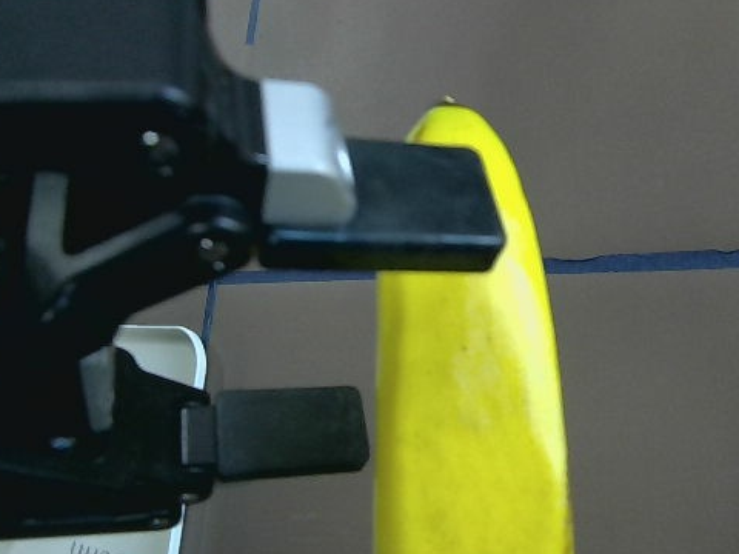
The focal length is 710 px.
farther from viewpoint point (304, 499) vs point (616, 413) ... point (304, 499)
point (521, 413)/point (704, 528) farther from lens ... point (704, 528)
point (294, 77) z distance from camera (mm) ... 572
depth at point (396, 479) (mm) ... 122
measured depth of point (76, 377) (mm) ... 126
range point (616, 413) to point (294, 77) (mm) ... 363
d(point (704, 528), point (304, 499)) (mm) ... 249
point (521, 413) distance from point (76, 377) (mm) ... 77
